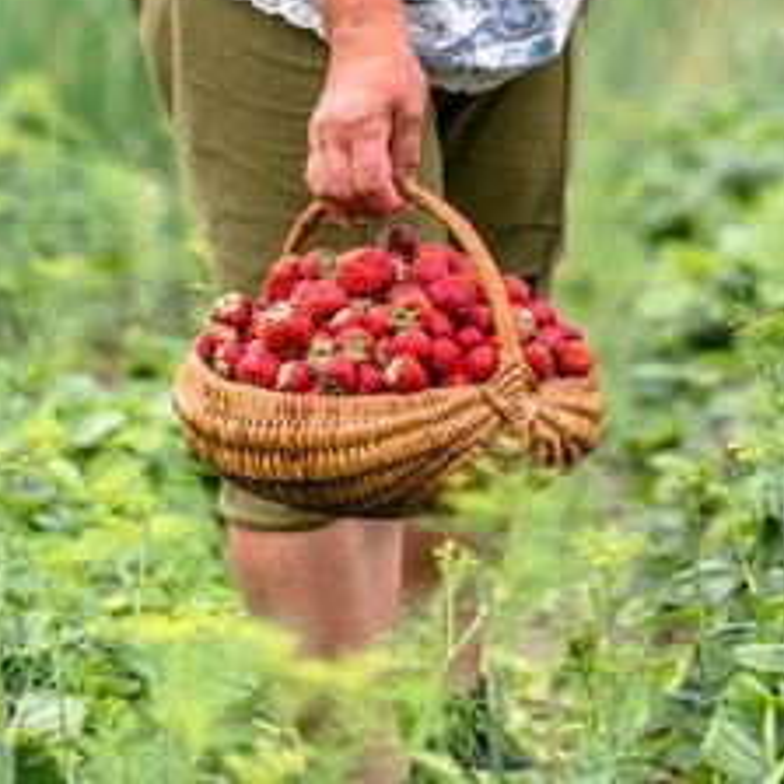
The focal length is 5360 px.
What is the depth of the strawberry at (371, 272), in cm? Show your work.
Edges: (336, 272), (400, 272)
True span ≈ 5.6 cm
Span in the image = 400 - 336 = 64 px
Distance from the camera = focal length × true span / span in the image = 5360 × 5.6 / 64 = 469.0 cm
